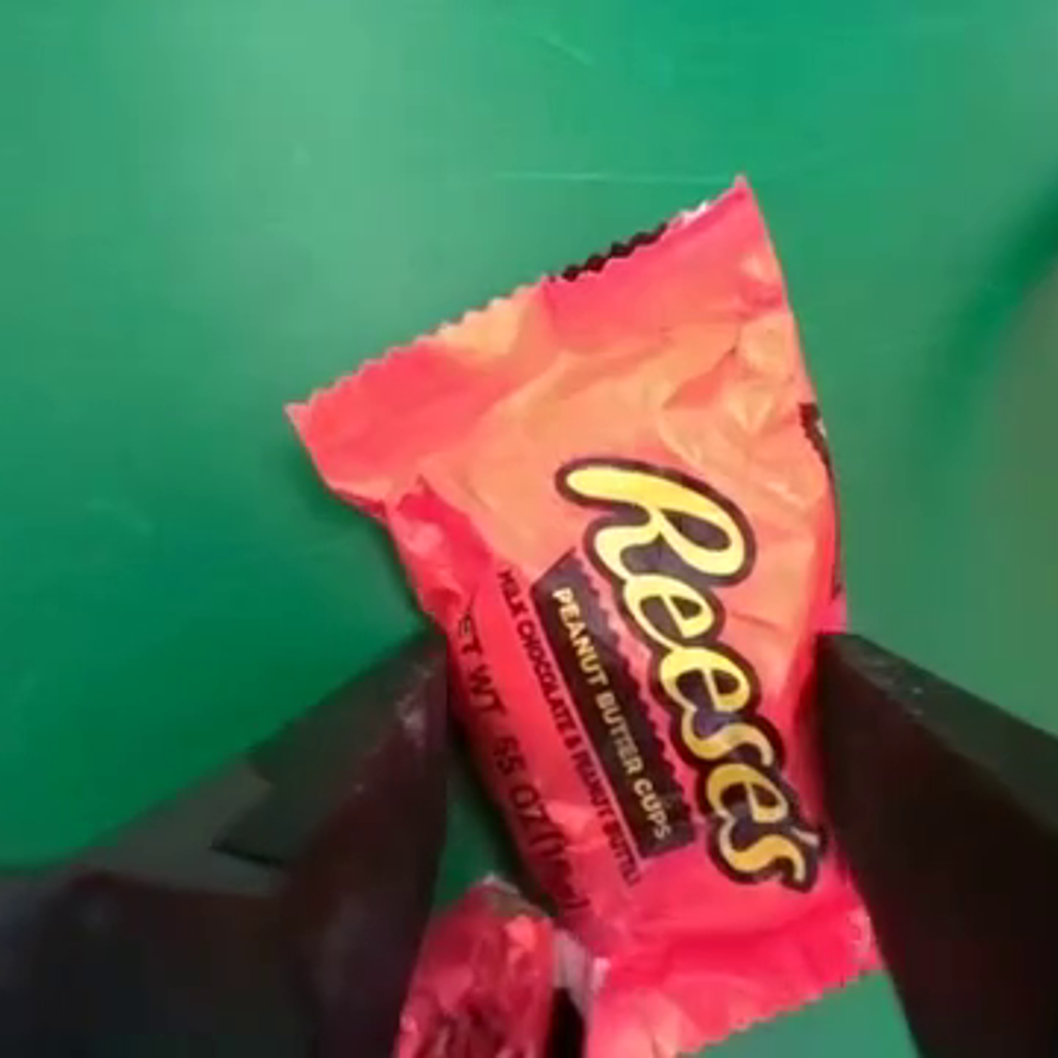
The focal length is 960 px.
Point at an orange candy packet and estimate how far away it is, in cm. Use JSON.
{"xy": [577, 445], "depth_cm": 9.3}
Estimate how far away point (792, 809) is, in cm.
9.6
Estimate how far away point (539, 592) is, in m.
0.093
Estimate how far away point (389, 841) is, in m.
0.081
